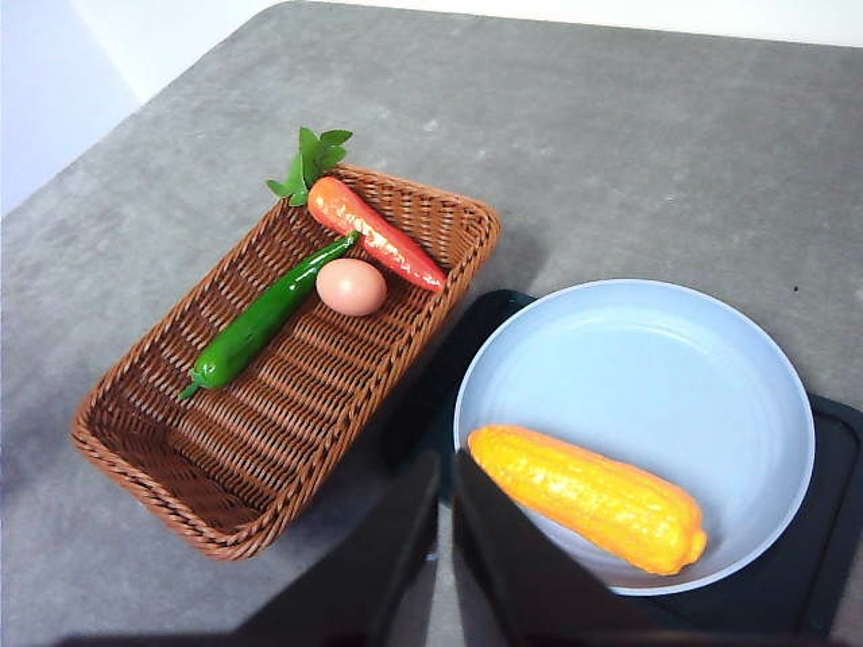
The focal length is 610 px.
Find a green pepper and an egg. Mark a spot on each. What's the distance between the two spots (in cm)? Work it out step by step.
Green pepper: at (235, 347), depth ≈ 45.6 cm
Egg: at (352, 286), depth ≈ 45.7 cm
Gap across the image ≈ 9.9 cm
Depth gap = 45.7 - 45.6 = 0.1 cm
Total distance = √(gap across the image² + depth gap²) = √(9.9² + 0.1²) = 9.9 cm
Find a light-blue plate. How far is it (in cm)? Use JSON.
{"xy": [649, 374], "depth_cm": 39.6}
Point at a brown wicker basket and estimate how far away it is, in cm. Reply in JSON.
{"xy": [229, 461], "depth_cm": 43.1}
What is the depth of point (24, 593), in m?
0.416
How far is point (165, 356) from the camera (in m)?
0.455
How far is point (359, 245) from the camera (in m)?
0.486
